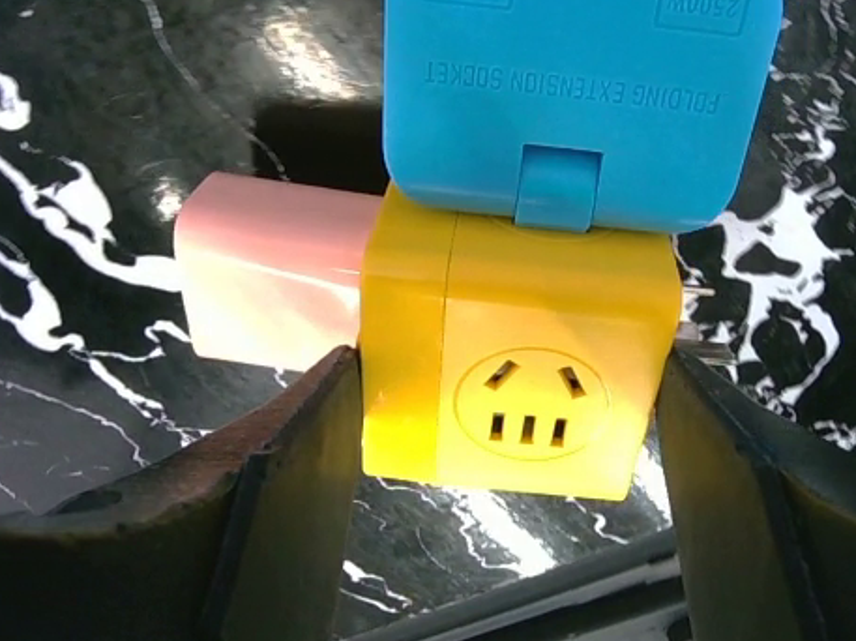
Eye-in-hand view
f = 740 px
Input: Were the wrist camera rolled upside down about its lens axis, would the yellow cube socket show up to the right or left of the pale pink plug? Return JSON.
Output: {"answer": "left"}
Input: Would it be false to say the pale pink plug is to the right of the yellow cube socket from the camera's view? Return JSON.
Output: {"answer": "yes"}
